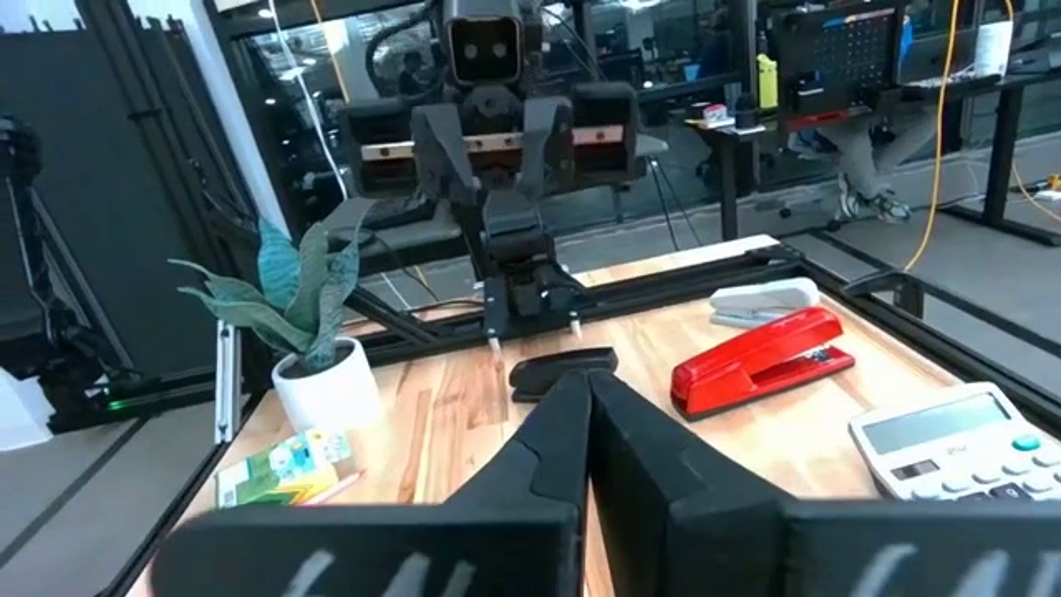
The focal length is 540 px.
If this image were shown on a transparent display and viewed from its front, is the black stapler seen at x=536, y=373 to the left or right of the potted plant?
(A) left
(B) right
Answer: B
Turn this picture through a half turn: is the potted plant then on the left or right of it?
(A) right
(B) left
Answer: A
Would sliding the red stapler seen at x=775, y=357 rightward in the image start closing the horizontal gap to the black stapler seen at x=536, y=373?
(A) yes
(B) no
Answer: B
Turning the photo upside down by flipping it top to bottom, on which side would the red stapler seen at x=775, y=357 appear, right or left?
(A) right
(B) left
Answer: A
